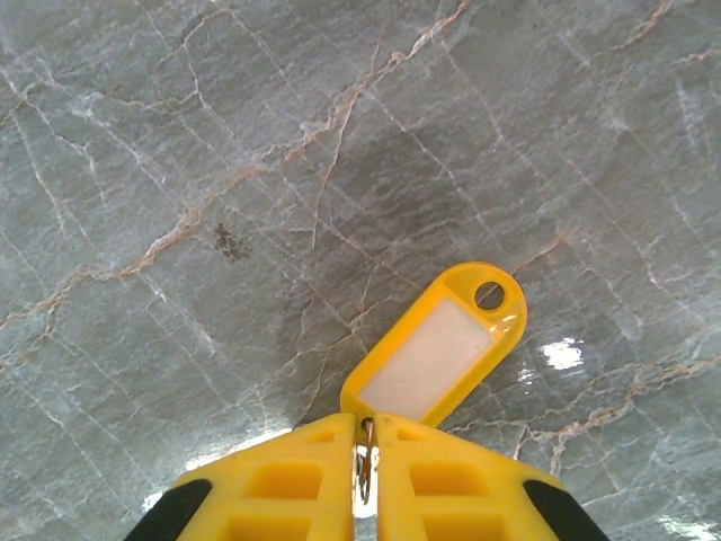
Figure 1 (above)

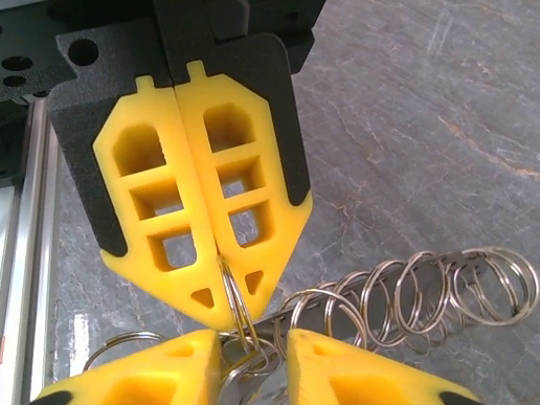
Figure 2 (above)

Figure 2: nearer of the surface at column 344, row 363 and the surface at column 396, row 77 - The surface at column 344, row 363.
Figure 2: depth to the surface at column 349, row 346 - 3 inches.
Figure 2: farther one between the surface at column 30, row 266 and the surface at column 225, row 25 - The surface at column 30, row 266.
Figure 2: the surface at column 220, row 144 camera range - 4 inches.
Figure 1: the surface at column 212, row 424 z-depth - 4 inches.
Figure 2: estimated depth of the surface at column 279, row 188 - 4 inches.
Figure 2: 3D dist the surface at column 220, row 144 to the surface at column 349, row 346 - 2 inches.
